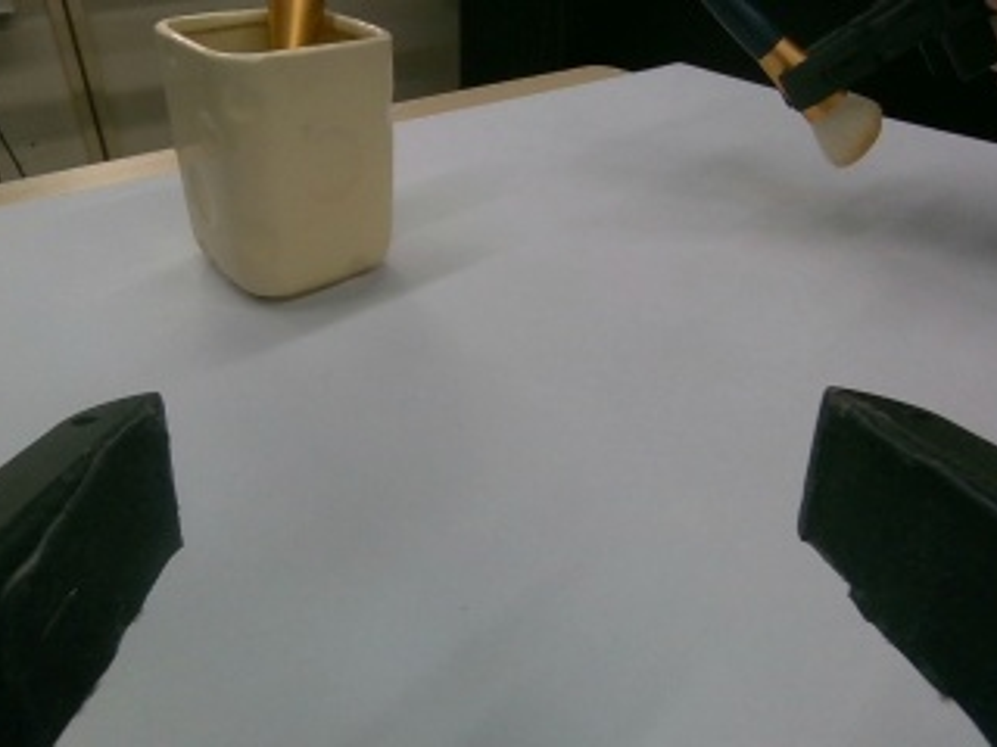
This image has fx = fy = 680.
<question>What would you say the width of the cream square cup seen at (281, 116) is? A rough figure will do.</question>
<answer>My estimate is 9 cm.</answer>
